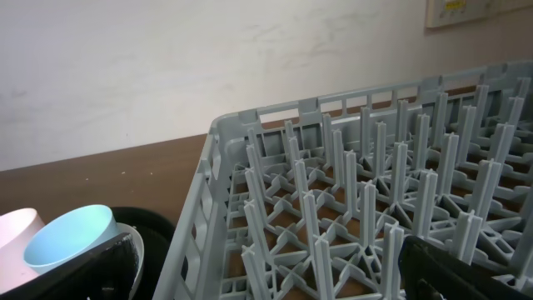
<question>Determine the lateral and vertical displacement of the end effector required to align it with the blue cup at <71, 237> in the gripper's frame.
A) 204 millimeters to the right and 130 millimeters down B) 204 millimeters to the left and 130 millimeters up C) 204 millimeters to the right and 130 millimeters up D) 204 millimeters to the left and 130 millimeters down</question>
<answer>D</answer>
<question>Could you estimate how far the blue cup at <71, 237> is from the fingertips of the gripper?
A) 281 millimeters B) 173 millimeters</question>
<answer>A</answer>
